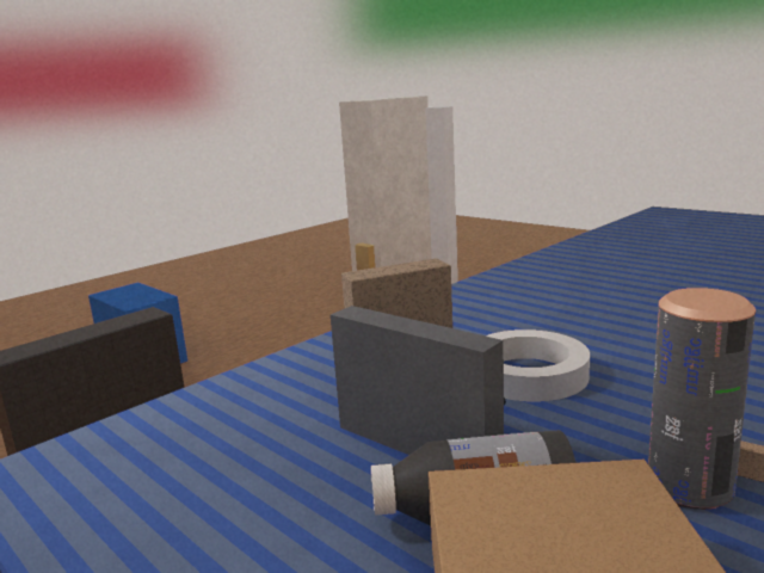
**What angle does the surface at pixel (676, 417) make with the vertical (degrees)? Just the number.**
0

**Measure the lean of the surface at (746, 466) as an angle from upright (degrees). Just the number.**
0

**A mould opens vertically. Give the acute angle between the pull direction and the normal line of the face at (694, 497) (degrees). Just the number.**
90

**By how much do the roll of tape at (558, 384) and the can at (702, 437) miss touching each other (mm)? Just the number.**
120

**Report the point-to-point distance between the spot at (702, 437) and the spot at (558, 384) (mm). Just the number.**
173

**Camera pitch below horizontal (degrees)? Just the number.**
17

